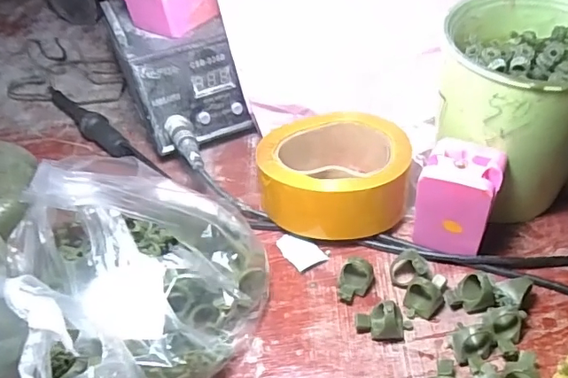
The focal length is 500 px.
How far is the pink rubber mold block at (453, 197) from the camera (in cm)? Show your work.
Endpoints: (469, 142), (441, 252)
True span ≈ 7.5 cm
Span in pixels = √((469 − 441)² + (252 − 142)²) = 114 px
Distance from the camera = focal length × true span ÷ span in pixels = 500 × 7.5 ÷ 114 = 32.9 cm
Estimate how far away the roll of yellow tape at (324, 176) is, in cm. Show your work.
Endpoints: (255, 163), (412, 163)
True span ≈ 11.5 cm
Span in pixels = 412 − 255 = 157 px
Distance from the camera = focal length × true span ÷ span in pixels = 500 × 11.5 ÷ 157 = 36.6 cm
